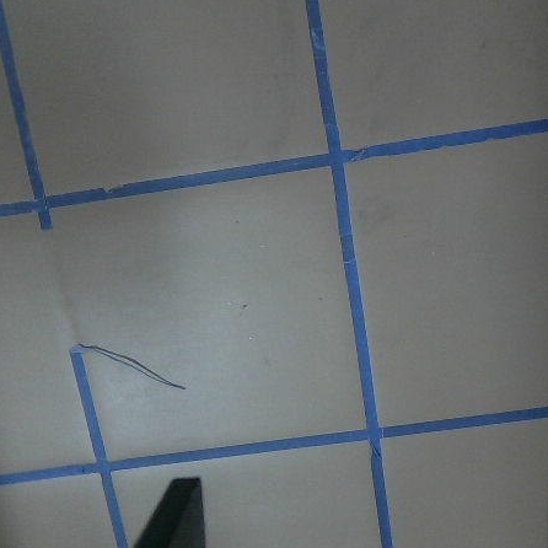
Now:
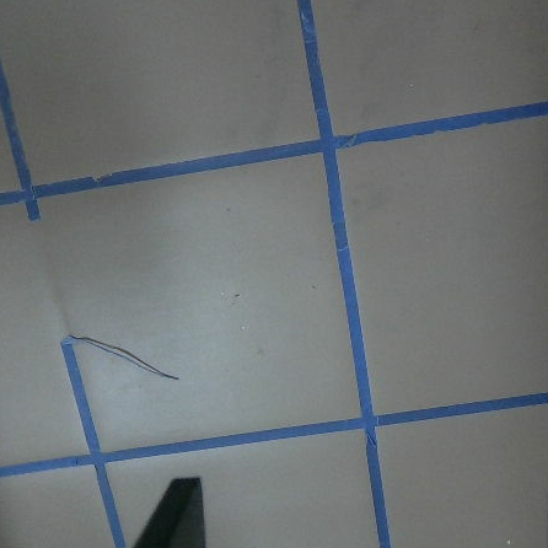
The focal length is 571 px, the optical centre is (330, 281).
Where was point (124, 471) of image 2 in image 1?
[130, 479]
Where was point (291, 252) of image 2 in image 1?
[299, 264]
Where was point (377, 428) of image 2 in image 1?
[382, 440]
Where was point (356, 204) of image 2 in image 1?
[364, 217]
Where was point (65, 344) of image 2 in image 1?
[74, 353]
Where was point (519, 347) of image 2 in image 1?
[524, 360]
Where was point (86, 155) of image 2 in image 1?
[98, 167]
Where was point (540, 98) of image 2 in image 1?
[546, 115]
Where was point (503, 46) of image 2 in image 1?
[509, 63]
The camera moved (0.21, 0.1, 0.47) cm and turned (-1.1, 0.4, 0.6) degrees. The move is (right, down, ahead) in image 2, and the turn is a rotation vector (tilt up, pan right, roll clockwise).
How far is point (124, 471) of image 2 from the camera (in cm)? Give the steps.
Match in image 1: (130, 479)
Lens distortion: small
Corrected for the turn = (130, 479) rotated by (1.1, -0.4, -0.6) degrees = (129, 469)
Parallax in x = 129 − 124 = 5 px, too small to triangulate
Depth by eye ≈ 51.7 cm
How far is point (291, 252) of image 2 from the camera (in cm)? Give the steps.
Match in image 1: (299, 264)
Lens distortion: small
Corrected for the turn = (299, 264) rotated by (1.1, -0.4, -0.6) degrees = (295, 253)
Parallax in x = 295 − 291 = 4 px, too small to triangulate
Depth by eye ≈ 47.0 cm
